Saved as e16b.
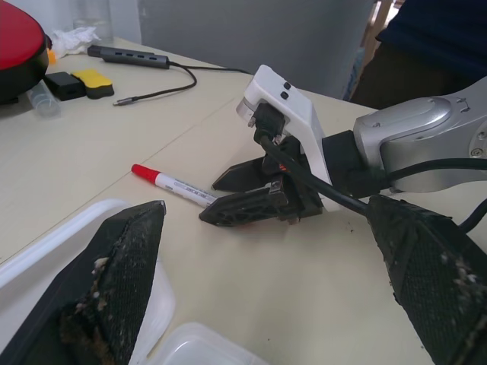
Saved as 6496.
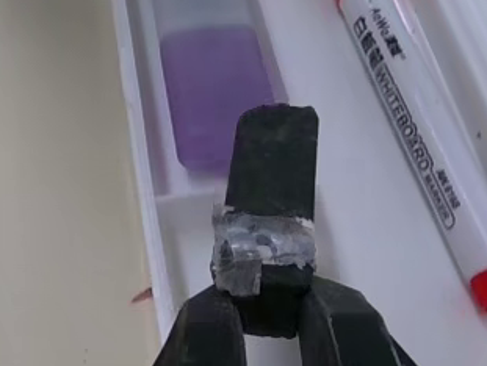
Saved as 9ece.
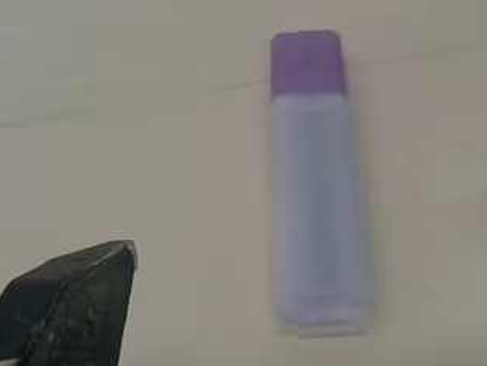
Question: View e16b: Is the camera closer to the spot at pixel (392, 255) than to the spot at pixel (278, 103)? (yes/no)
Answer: yes

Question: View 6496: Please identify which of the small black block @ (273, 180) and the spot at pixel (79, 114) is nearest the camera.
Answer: small black block @ (273, 180)

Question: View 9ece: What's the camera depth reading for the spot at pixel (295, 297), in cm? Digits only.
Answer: 17

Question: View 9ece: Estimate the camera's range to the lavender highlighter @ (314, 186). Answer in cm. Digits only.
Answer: 19

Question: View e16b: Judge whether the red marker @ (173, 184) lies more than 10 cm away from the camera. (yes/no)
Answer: yes

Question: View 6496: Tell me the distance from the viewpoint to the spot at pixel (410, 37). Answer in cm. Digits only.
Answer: 17

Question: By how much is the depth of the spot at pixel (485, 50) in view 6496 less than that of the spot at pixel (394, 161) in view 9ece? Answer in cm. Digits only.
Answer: 5

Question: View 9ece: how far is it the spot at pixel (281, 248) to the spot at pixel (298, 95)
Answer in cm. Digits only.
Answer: 6

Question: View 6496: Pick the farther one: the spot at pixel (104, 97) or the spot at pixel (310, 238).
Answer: spot at pixel (104, 97)

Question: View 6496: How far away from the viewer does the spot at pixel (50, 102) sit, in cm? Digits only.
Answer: 17

